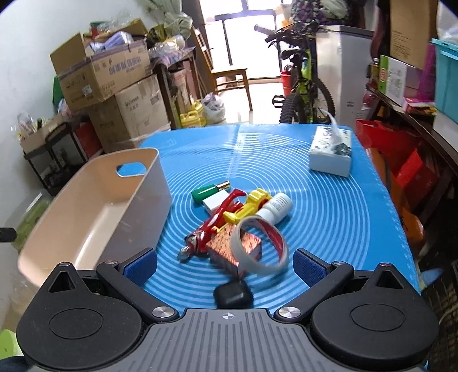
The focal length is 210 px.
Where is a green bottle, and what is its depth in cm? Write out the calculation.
Position in the image: (199, 194)
Endpoints: (193, 199), (229, 181)
Apparent span = √((229 - 193)² + (199 - 181)²) = 40 px
Physical span ≈ 7.7 cm
Distance from the camera = focal length · physical span / apparent span = 210 · 7.7 / 40 = 40.4 cm
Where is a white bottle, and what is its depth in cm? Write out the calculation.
Position in the image: (275, 209)
Endpoints: (268, 201), (284, 217)
Apparent span = √((284 - 268)² + (217 - 201)²) = 23 px
Physical span ≈ 3.6 cm
Distance from the camera = focal length · physical span / apparent span = 210 · 3.6 / 23 = 32.9 cm
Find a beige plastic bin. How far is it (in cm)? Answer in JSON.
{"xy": [104, 216], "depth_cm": 41.9}
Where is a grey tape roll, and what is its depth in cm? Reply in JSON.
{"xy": [248, 264], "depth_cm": 25.0}
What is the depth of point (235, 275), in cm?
27.7
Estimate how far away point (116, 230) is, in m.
0.223
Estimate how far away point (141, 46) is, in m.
0.866
